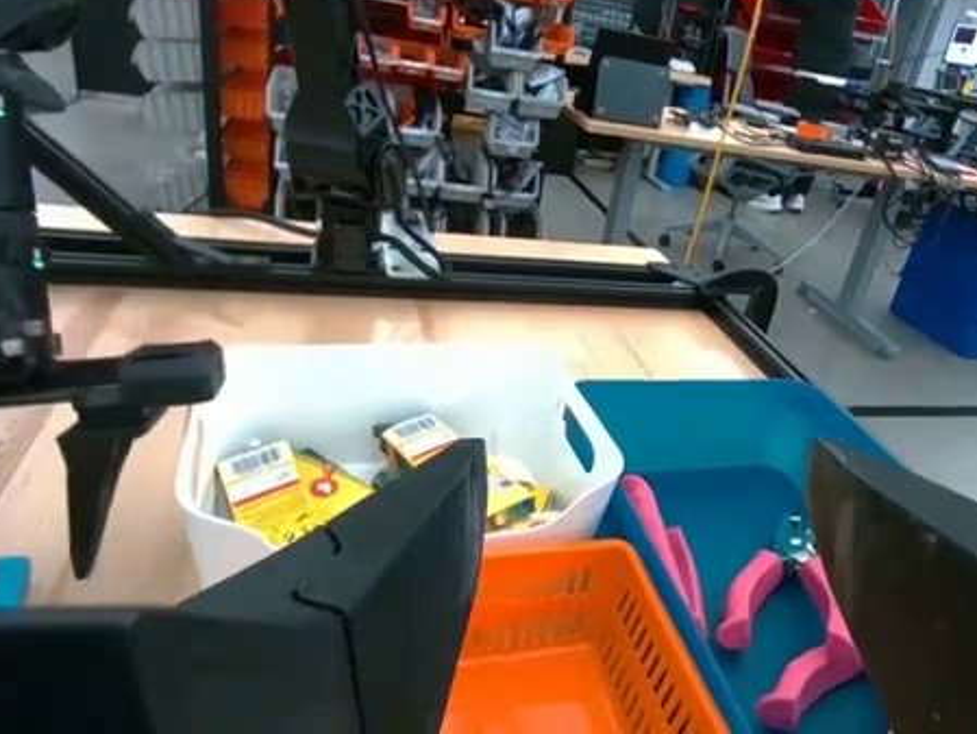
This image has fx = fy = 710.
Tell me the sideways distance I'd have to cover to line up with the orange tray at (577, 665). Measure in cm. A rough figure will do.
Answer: Maybe 1 centimeter left.
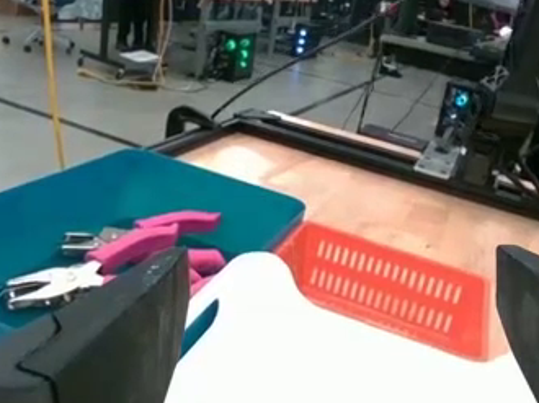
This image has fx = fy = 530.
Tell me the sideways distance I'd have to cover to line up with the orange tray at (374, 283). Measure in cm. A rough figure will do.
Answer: Maybe 6 centimeters right.
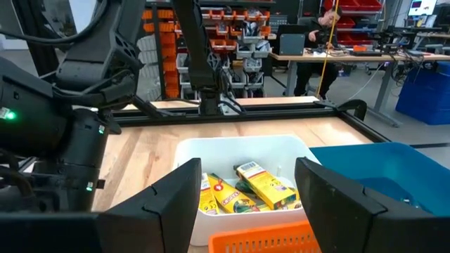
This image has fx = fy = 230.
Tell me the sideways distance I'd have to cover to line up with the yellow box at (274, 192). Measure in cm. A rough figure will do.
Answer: Maybe 5 centimeters right.
